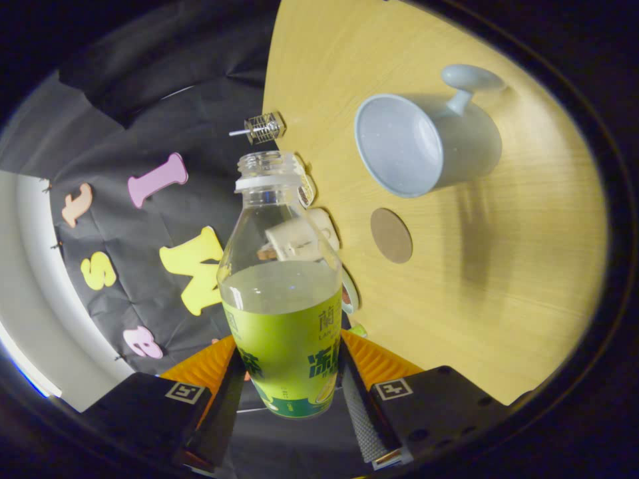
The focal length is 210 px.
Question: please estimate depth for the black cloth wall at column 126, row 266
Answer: 639 millimetres

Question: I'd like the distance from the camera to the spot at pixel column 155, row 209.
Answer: 653 millimetres

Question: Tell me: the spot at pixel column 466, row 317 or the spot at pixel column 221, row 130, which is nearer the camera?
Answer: The spot at pixel column 466, row 317

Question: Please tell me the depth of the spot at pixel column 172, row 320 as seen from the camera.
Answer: 713 millimetres

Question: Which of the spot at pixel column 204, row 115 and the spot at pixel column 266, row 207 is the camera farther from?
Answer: The spot at pixel column 204, row 115

